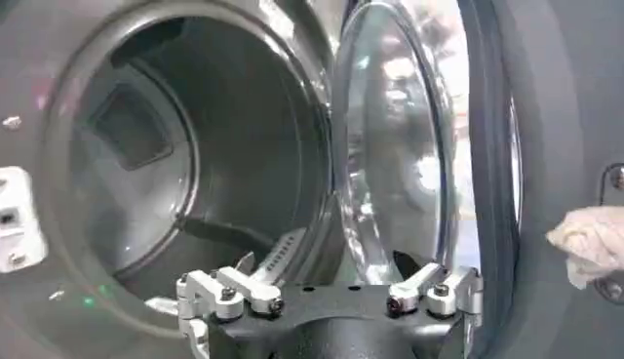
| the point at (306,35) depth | 53.2 cm. |
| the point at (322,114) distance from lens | 55.3 cm. |
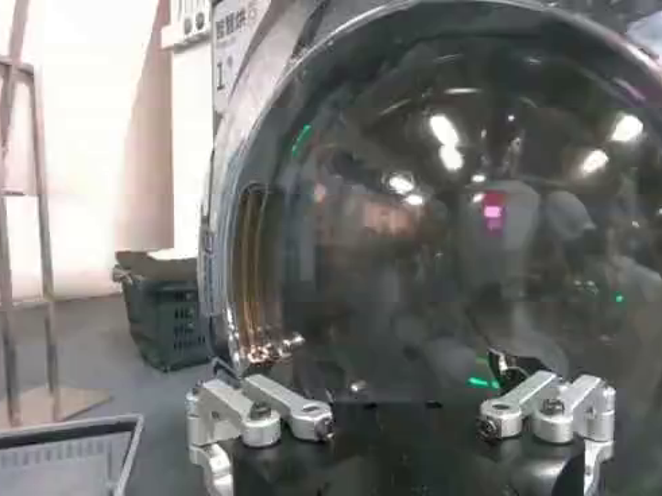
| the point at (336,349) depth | 49.8 cm. |
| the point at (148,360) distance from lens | 181.3 cm. |
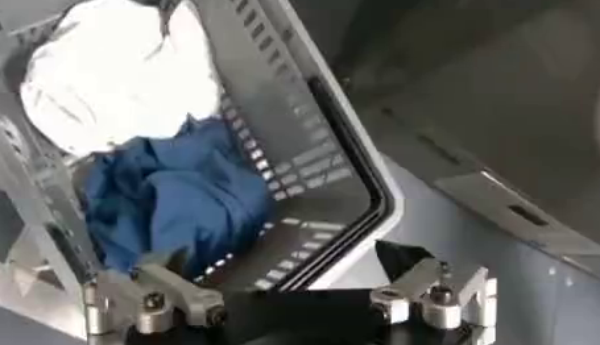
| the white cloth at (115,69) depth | 48.9 cm. |
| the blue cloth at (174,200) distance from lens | 45.1 cm. |
